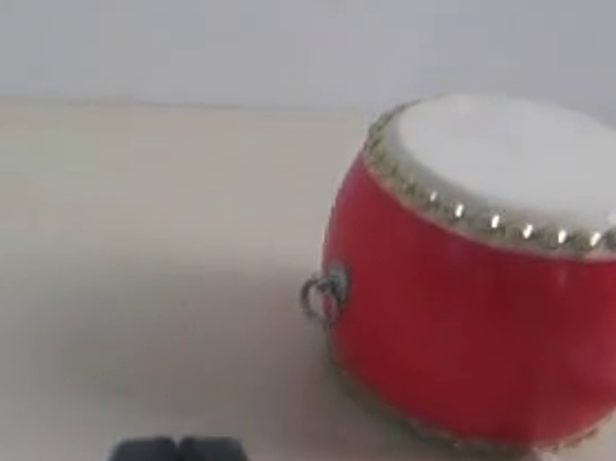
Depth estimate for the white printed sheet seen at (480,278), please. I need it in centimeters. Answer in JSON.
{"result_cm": null}
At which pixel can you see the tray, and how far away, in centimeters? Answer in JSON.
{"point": null, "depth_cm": null}
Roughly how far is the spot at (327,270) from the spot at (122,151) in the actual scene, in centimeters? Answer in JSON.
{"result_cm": 21.9}
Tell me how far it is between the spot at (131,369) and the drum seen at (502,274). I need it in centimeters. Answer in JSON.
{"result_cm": 15.8}
